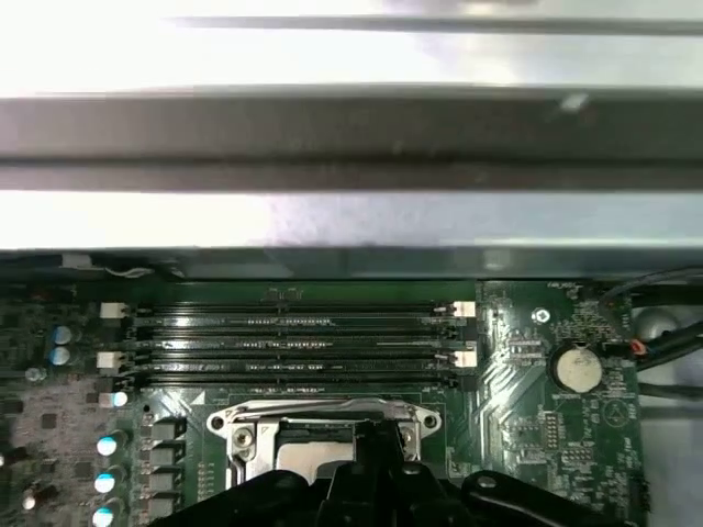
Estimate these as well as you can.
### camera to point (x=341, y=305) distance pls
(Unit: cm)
19.7

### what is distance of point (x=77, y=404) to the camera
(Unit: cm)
19.1

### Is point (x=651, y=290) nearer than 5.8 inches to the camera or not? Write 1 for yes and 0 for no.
0

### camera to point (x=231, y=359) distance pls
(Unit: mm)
193

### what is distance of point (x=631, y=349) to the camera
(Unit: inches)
7.2

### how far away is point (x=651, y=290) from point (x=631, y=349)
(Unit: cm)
5.1

